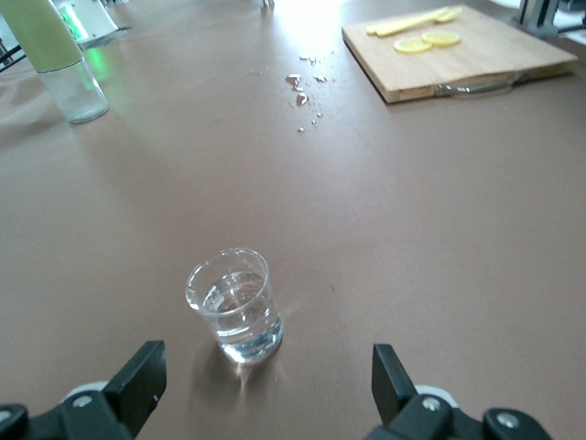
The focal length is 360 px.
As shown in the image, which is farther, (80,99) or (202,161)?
(80,99)

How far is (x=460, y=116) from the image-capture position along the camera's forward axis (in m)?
0.407

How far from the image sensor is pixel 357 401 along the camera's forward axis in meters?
0.197

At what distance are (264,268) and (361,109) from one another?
0.311 meters

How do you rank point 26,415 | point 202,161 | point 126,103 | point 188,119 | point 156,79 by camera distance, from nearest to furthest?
point 26,415, point 202,161, point 188,119, point 126,103, point 156,79

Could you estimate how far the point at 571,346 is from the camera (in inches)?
7.92

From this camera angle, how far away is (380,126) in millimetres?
417

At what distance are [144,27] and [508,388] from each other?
123.0cm

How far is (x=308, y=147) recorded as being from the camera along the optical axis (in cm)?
40.6

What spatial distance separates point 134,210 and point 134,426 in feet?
0.927

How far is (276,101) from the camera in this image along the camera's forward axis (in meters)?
0.516

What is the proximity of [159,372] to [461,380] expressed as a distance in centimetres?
16.0

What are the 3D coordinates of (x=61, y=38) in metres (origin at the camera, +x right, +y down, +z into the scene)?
(-0.340, -0.265, 0.511)

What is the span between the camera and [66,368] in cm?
24.0

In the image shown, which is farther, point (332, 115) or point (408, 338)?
point (332, 115)

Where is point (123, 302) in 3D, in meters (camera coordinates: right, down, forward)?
(-0.135, 0.063, 0.276)

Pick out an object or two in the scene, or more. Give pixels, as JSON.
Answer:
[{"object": "clear glass cup", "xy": [235, 305]}]

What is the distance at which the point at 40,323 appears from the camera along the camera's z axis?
0.897 ft
